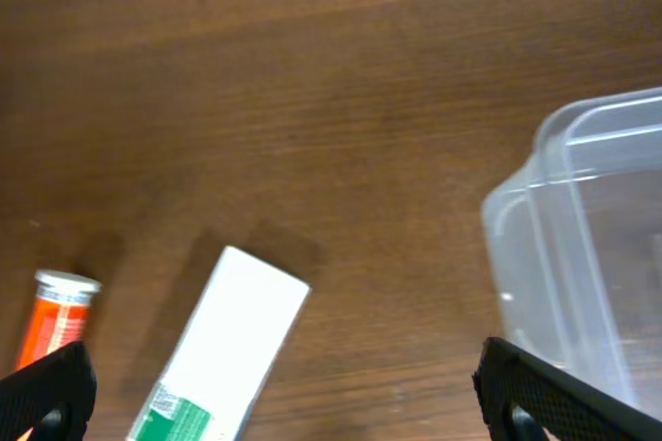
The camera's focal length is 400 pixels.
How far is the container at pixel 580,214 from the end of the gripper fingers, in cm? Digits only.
22.7
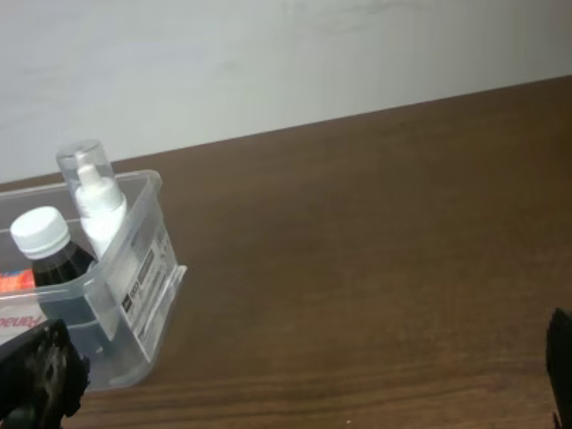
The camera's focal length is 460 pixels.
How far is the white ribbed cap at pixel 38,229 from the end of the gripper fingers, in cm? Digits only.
25.1
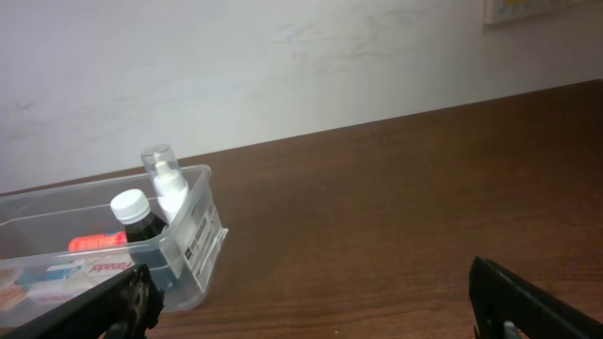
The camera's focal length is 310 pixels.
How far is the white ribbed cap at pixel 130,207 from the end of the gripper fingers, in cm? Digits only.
25.1
